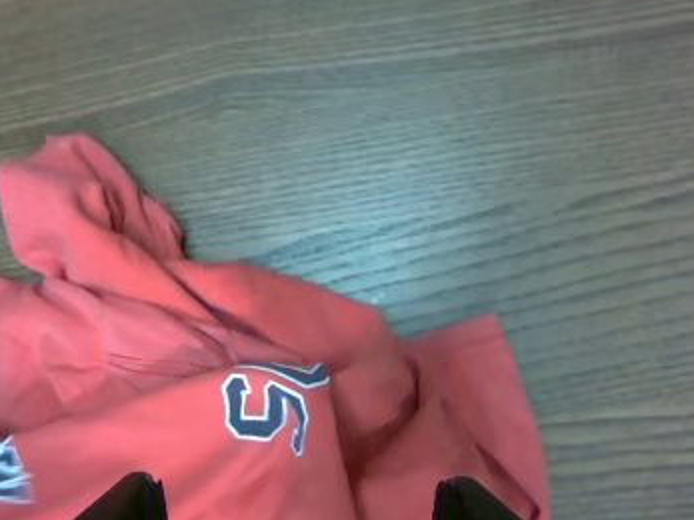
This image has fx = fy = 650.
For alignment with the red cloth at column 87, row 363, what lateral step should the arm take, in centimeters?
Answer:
left by 12 cm
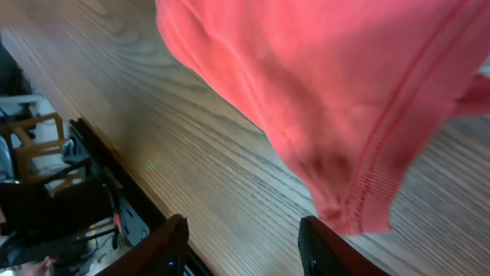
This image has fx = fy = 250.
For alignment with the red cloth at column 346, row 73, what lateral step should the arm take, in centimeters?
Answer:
right by 5 cm
